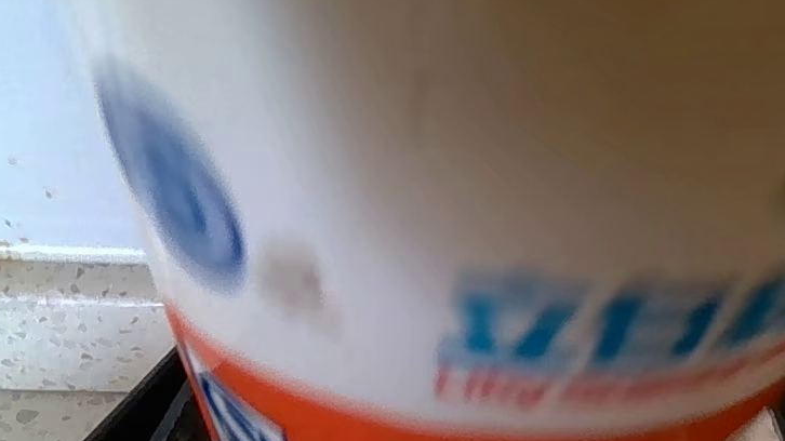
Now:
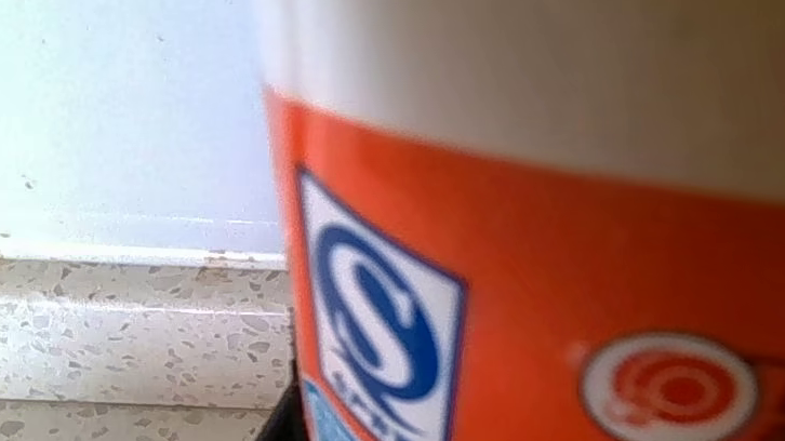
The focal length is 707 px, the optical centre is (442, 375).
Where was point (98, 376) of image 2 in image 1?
[108, 367]
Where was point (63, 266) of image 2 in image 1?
[77, 266]
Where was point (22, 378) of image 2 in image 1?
[36, 370]
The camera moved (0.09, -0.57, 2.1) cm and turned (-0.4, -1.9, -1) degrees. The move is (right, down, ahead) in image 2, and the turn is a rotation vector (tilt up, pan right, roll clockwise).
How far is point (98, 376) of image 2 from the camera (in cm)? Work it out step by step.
In image 1: (108, 367)
Lens distortion: small
With the camera's turn undone = (108, 367) rotated by (0.4, 1.9, 1) degrees = (136, 357)
Shift in x = 136 - 98 = 38 px
Pixels from centre = 136 - 442 = -306 px
Depth = (focal length × move right - pixels from centre × move ahead) / shift = (707 × 0.09 - (-306) × 2.1) / 38 = (63.63 - (-642.6)) / 38 = 706.23 / 38 = 18.6 cm
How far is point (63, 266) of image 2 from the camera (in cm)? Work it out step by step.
In image 1: (77, 266)
Lens distortion: small
With the camera's turn undone = (77, 266) rotated by (0.4, 1.9, 1) degrees = (108, 257)
Shift in x = 108 - 63 = 45 px
Pixels from centre = 108 - 442 = -334 px
Depth = (focal length × move right - pixels from centre × move ahead) / shift = (707 × 0.09 - (-334) × 2.1) / 45 = (63.63 - (-701.4)) / 45 = 765.03 / 45 = 17.0 cm
